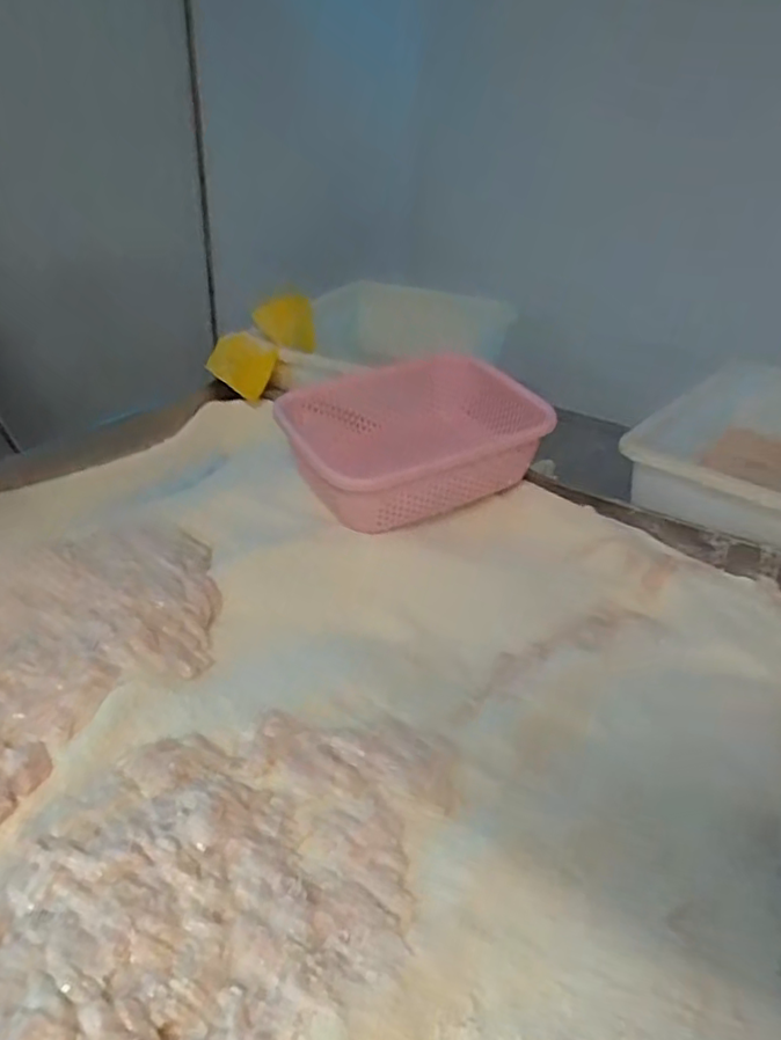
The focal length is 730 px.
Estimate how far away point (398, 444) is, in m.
0.930
